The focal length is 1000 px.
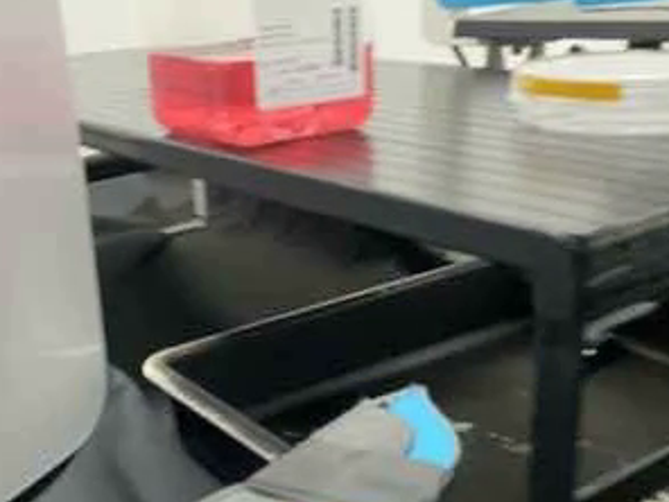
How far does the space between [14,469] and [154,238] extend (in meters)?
0.372

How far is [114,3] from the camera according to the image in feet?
3.712

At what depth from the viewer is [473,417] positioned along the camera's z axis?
484 millimetres

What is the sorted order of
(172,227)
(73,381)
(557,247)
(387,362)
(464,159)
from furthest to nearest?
(172,227) > (387,362) > (73,381) > (464,159) > (557,247)

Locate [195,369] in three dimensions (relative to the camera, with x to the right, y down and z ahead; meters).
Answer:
(-0.064, 0.055, 0.460)

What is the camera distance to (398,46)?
1035mm

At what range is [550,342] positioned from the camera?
10.27 inches

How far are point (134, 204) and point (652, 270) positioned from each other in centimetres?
64.9

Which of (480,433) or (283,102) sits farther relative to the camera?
(480,433)

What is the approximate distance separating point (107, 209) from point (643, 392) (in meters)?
0.500

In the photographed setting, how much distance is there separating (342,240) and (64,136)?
366 millimetres

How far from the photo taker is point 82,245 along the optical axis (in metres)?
0.421

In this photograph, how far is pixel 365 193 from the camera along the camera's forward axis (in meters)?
0.312

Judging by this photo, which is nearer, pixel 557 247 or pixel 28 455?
pixel 557 247

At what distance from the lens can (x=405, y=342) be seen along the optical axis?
21.25 inches

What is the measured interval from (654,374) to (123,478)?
0.281m

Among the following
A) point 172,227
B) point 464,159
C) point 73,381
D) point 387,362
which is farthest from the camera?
point 172,227

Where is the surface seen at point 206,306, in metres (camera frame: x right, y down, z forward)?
(-0.081, 0.035, 0.637)

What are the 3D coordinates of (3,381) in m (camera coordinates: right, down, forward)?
(-0.131, 0.051, 0.390)

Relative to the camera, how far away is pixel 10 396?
0.395m

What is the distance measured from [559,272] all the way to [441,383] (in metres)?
0.272

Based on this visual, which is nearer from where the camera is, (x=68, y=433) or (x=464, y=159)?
(x=464, y=159)

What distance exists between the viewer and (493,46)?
25.42 inches
